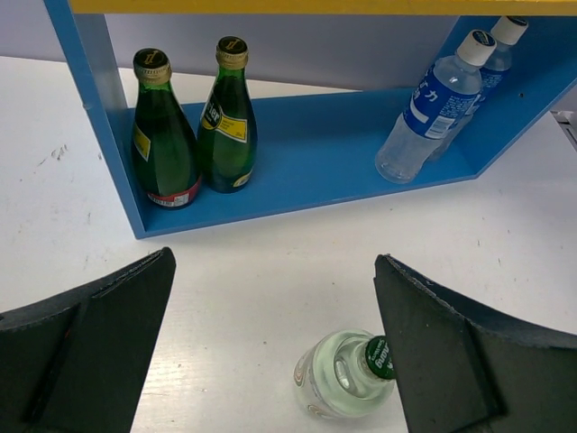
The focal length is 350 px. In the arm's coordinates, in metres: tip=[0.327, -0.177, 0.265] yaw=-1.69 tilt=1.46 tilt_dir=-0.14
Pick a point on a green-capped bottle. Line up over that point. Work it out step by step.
Green-capped bottle: at (167, 171)
Spot straight below the gripper: (228, 369)
Offset right in the image ~ -0.087 m
Offset up in the image ~ 0.170 m
Image right, in the arm's axes = (cos(yaw), sin(yaw)) = (cos(-1.69), sin(-1.69)) = (-0.119, -0.993)
Image up, in the arm's axes = (-sin(yaw), cos(yaw)) = (0.993, -0.119)
Move = offset right * image right + offset up * image up = -0.087 * (-0.119, -0.993) + 0.170 * (0.993, -0.119) = (0.179, 0.066) m
Target = tip + move = (0.327, -0.177) + (0.179, 0.066) = (0.506, -0.111) m
Distance to move = sqrt(0.179**2 + 0.066**2) = 0.191 m
Already lined up (within 0.02 m)? 0.191 >= 0.02, so no
